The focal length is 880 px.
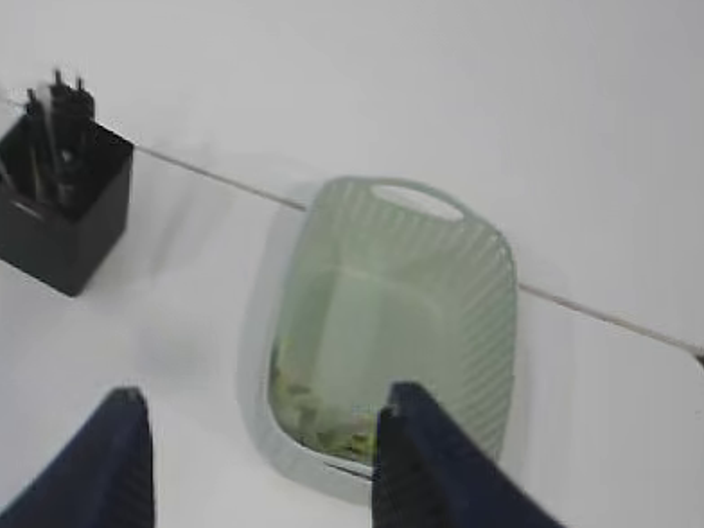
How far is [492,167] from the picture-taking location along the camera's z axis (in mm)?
777

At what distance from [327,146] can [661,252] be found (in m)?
0.29

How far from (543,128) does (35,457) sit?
0.52 meters

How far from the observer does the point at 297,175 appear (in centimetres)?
72.3

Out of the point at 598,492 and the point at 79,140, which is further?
the point at 598,492

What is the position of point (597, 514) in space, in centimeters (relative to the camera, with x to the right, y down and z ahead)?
(16.8, 17.3, 64.1)

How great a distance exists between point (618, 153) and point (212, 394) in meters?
0.44

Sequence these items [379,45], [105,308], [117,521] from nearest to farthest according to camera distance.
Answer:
1. [117,521]
2. [105,308]
3. [379,45]

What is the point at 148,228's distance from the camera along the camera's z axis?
662mm

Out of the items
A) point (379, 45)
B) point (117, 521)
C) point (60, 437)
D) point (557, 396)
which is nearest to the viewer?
point (117, 521)

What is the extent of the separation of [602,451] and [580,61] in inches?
15.39

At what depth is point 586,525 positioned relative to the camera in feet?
2.08

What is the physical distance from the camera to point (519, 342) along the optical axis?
27.44 inches

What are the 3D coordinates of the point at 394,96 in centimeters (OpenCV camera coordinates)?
(3.8, -15.1, 79.2)

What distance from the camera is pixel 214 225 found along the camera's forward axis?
67.9cm

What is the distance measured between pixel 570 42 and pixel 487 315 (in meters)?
0.37

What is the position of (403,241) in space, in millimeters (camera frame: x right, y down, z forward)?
(38, -17, 664)

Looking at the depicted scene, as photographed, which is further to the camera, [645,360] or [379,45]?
[379,45]

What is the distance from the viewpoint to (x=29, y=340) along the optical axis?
1.954ft

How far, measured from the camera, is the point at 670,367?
2.360ft

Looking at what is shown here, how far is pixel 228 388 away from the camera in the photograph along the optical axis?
616mm

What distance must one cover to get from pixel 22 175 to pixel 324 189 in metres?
0.20
